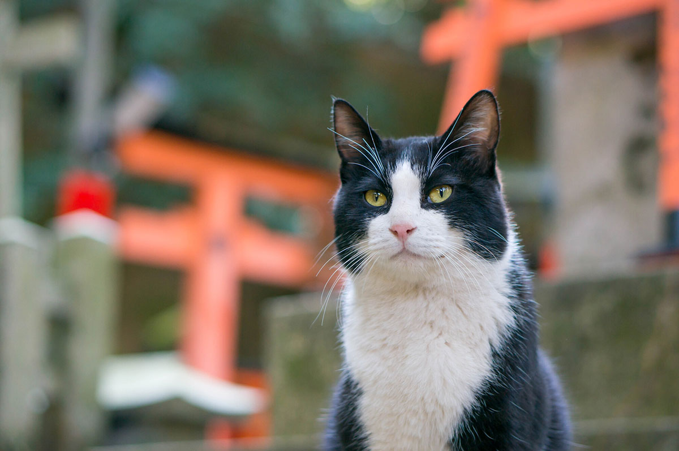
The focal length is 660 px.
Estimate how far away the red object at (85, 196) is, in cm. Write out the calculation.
Endpoints: (57, 193), (114, 193)
Physical span ≈ 30.9 cm
Span in the image = 114 - 57 = 57 px
Distance = focal length × physical span / span in the image = 660 × 30.9 / 57 = 357.8 cm
